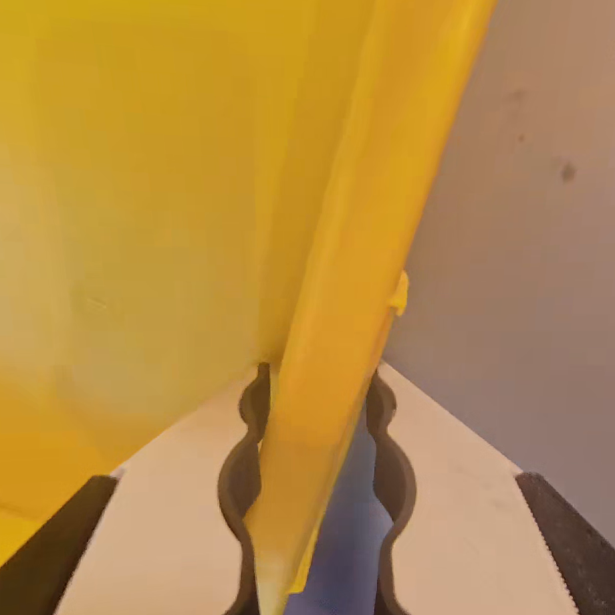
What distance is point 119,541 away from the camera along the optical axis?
0.252 ft

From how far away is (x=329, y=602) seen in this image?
183 mm

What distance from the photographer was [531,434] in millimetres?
152

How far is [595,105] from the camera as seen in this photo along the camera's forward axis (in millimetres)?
129

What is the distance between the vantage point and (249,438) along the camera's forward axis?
0.101 m

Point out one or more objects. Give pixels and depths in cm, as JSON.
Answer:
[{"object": "yellow bin", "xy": [37, 129], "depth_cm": 15.0}]
